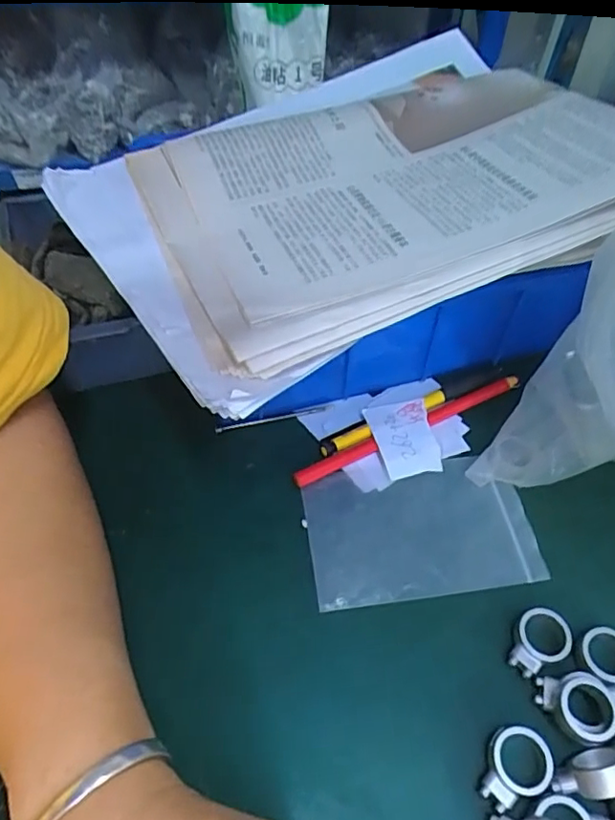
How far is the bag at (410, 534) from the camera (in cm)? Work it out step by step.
Endpoints: (309, 550), (527, 519)
Actual size ≈ 12.2 cm
Apparent size = √((527 − 309)² + (550 − 519)²) = 220 px
Focal length ≈ 560 px
Depth = focal length × actual size / apparent size = 560 × 12.2 / 220 = 31.1 cm
